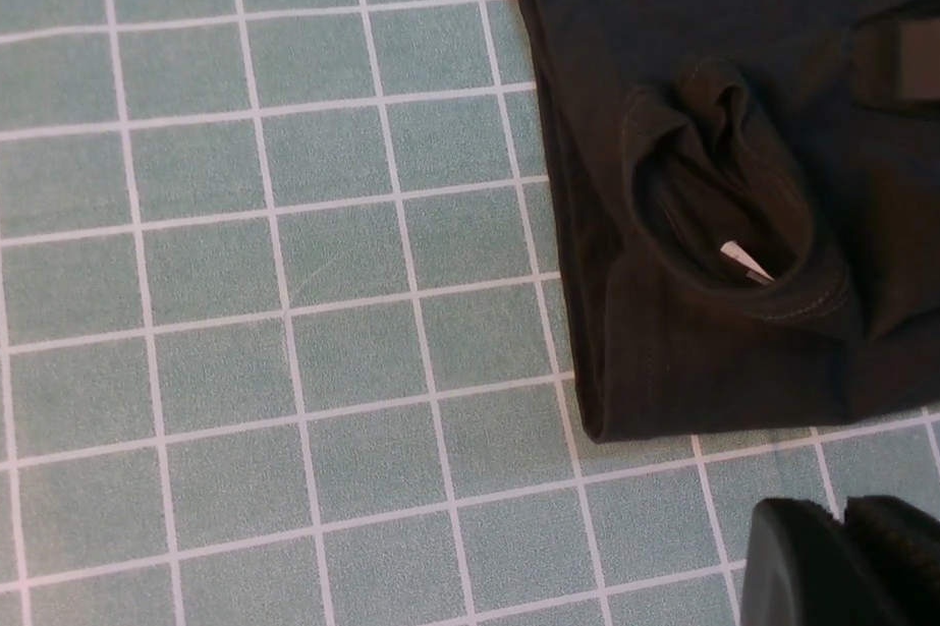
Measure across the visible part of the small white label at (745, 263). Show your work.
Actual size ≈ 2.2 cm
Edges: (724, 243), (767, 284)
Size in the image = √((767 - 724)² + (284 - 243)²) = 59 px
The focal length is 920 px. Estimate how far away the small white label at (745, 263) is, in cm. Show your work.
Distance = focal length × actual size / size in the image = 920 × 2.2 / 59 = 34.3 cm
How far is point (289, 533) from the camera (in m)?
0.322
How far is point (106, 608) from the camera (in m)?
0.309
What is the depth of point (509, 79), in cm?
37.2
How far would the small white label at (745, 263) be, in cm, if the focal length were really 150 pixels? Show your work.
Distance = focal length × actual size / size in the image = 150 × 2.2 / 59 = 5.6 cm
